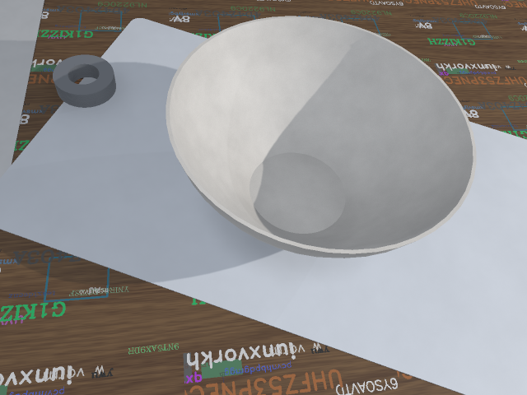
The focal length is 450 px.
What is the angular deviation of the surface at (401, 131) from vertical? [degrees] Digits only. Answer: 34
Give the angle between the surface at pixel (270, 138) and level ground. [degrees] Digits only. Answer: 48
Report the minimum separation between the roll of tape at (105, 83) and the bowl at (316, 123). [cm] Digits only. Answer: 13.5
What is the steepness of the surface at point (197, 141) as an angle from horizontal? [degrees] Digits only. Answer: 58
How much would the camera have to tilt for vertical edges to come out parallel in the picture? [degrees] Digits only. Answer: 56
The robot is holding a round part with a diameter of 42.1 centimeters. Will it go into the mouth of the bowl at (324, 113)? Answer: no
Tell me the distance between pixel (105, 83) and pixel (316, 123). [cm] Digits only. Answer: 22.9
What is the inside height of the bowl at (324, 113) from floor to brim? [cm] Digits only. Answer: 11.2
